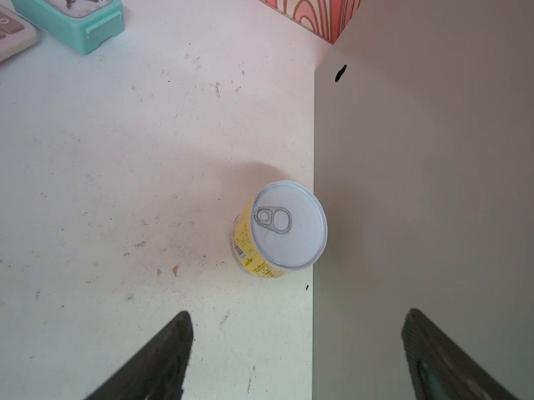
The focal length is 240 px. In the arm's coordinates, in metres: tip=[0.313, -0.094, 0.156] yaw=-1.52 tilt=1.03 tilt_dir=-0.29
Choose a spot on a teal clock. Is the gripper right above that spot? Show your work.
Teal clock: at (63, 1)
Where the gripper would land: (212, 324)
Error right in the image ≈ -0.175 m
Error up in the image ≈ 0.243 m
Image right, in the arm's axes = (cos(yaw), sin(yaw)) = (cos(-1.52), sin(-1.52)) = (0.051, -0.999)
Image up, in the arm's axes = (-sin(yaw), cos(yaw)) = (0.999, 0.051)
Move = error right * image right + error up * image up = -0.175 * (0.051, -0.999) + 0.243 * (0.999, 0.051) = (0.234, 0.187) m
New position = tip + move = (0.313, -0.094) + (0.234, 0.187) = (0.547, 0.093) m
Distance to move = sqrt(0.234^2 + 0.187^2) = 0.300 m
Lined up (within 0.02 m)? 0.300 >= 0.02, so no
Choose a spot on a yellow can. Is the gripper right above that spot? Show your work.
Yellow can: at (288, 225)
Where the gripper would land: (212, 324)
Error right in the image ≈ 0.040 m
Error up in the image ≈ 0.070 m
Image right, in the arm's axes = (cos(yaw), sin(yaw)) = (cos(-1.52), sin(-1.52)) = (0.051, -0.999)
Image up, in the arm's axes = (-sin(yaw), cos(yaw)) = (0.999, 0.051)
Move = error right * image right + error up * image up = 0.040 * (0.051, -0.999) + 0.070 * (0.999, 0.051) = (0.072, -0.036) m
New position = tip + move = (0.313, -0.094) + (0.072, -0.036) = (0.385, -0.130) m
Distance to move = sqrt(0.072^2 + (-0.036)^2) = 0.080 m
Lined up (within 0.02 m)? 0.080 >= 0.02, so no
